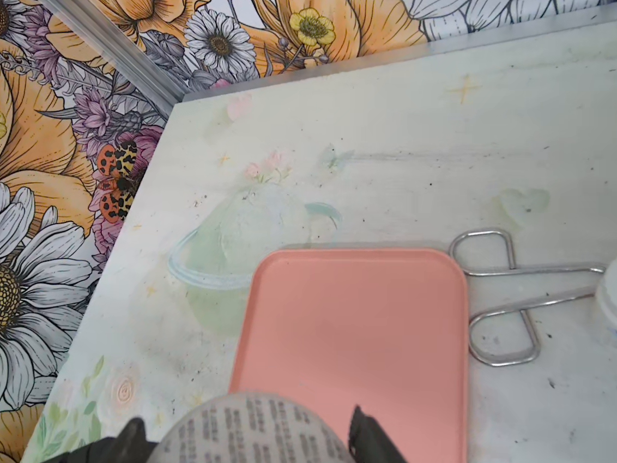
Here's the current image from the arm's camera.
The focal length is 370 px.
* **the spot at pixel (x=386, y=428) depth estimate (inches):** 13
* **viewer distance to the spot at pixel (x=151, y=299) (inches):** 20
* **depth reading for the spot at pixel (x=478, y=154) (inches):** 15
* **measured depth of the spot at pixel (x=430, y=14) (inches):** 18
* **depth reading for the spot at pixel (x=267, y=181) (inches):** 20
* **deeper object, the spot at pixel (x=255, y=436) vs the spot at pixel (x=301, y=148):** spot at pixel (x=301, y=148)
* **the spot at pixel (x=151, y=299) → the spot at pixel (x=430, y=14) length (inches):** 20
